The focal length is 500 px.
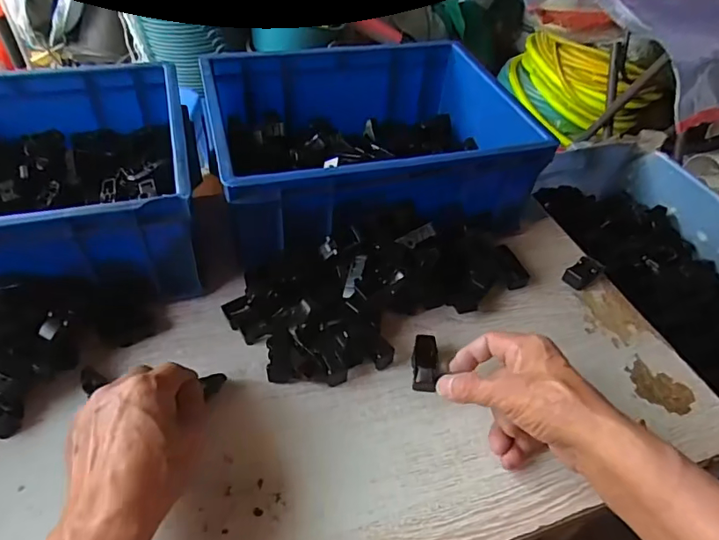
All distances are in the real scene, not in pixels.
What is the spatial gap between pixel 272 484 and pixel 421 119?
54.0cm

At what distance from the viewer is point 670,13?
1199 mm

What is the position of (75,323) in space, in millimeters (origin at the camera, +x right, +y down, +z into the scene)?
(-245, 46, 433)

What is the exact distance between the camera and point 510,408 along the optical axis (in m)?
0.365

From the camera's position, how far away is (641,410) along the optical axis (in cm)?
44.5

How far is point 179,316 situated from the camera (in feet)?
1.594

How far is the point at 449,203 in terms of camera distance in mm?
520

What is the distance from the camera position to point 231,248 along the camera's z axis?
515 mm

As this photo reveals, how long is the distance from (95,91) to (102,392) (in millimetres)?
381

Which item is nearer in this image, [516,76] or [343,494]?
[343,494]

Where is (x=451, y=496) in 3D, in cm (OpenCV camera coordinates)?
(7.0, 17.3, 38.4)

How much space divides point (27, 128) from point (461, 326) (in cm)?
53.5

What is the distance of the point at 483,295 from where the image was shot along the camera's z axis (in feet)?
1.733

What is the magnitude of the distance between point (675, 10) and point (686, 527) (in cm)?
132.8

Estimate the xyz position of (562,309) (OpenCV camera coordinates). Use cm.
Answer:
(21.0, 4.1, 52.1)

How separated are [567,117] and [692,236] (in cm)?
112.6

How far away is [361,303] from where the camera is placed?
1.560 ft

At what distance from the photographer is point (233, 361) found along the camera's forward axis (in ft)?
1.489

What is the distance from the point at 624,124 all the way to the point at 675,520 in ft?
6.140

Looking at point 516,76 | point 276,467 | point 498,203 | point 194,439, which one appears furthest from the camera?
point 516,76

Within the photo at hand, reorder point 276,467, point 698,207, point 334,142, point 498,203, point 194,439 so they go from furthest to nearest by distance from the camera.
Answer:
point 698,207 > point 334,142 > point 498,203 > point 276,467 > point 194,439

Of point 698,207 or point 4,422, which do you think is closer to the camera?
point 4,422

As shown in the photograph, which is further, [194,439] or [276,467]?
[276,467]
